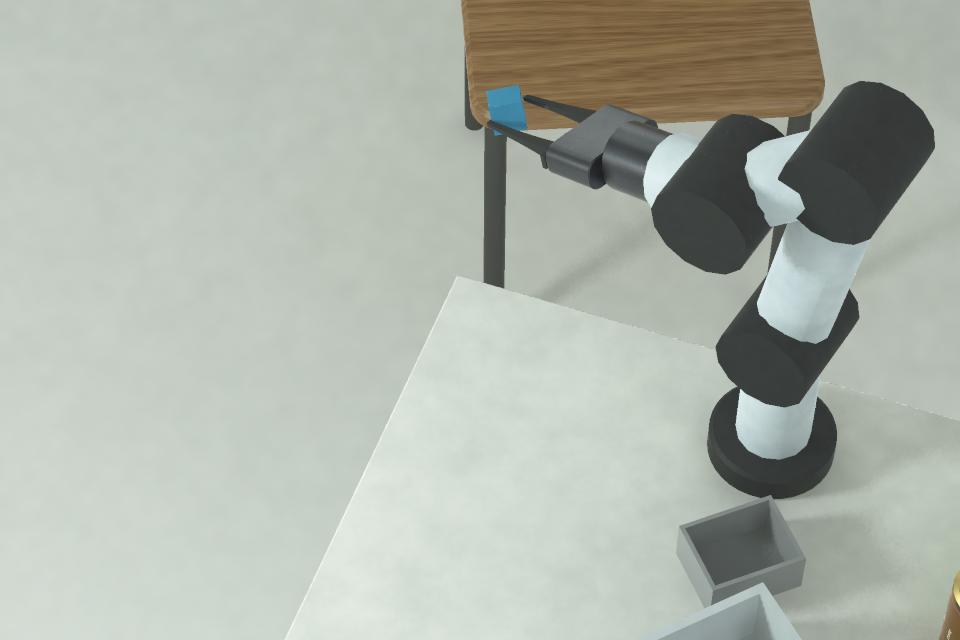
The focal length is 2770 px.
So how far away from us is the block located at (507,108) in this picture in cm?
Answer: 265cm
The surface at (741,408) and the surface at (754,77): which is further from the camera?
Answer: The surface at (754,77)
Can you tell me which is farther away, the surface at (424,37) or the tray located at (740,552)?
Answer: The surface at (424,37)
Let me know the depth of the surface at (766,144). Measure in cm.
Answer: 245cm
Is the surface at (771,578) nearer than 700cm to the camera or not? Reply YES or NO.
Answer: YES
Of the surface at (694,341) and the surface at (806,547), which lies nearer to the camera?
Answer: The surface at (806,547)
